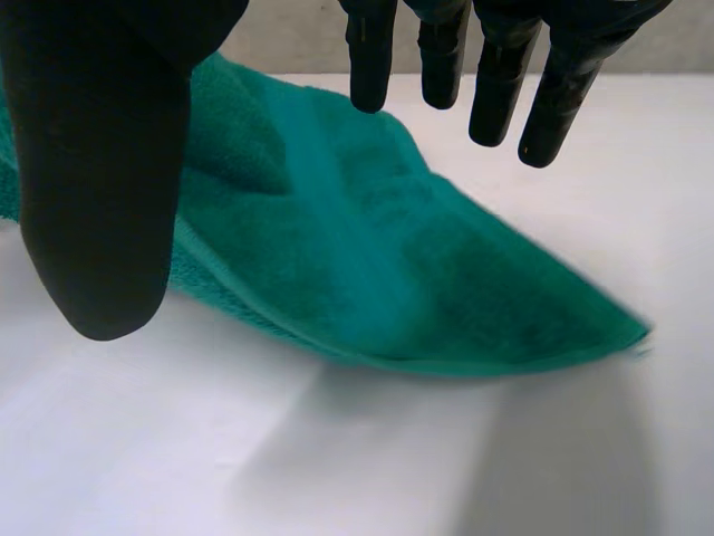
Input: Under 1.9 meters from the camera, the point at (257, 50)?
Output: Yes
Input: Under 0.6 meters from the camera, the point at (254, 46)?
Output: No
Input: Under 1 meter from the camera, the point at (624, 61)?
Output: Yes
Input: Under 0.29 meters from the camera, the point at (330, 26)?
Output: No
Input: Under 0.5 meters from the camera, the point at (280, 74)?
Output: No
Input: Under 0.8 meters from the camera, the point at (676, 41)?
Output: Yes
